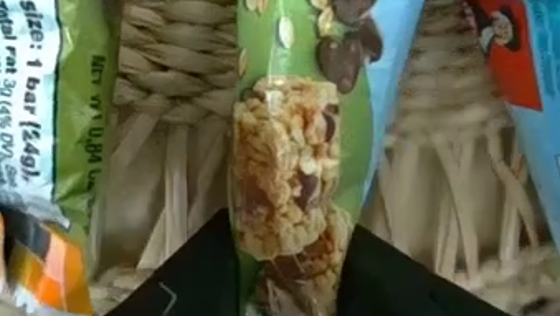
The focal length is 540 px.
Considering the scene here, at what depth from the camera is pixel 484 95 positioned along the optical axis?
11.6 cm

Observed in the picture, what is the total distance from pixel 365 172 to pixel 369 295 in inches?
0.70

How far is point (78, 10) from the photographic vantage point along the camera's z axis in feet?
0.209

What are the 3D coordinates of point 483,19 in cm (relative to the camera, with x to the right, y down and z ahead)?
(3.6, -2.5, 9.9)

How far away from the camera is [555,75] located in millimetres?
94

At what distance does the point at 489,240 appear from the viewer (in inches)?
5.07

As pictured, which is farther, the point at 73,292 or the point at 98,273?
the point at 98,273

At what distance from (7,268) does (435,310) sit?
61 millimetres

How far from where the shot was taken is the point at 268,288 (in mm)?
84

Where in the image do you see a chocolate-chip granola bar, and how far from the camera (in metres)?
[308, 119], 0.075 metres

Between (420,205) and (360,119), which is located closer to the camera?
(360,119)

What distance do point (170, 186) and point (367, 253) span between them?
1.60 inches

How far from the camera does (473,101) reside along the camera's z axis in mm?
116

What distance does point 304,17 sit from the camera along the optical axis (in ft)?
0.231

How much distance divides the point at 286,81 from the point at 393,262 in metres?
0.032

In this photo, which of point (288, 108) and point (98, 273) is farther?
point (98, 273)

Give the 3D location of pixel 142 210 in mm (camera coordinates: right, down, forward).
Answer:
(-27, 10, 104)

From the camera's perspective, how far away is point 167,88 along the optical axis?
9.6 centimetres
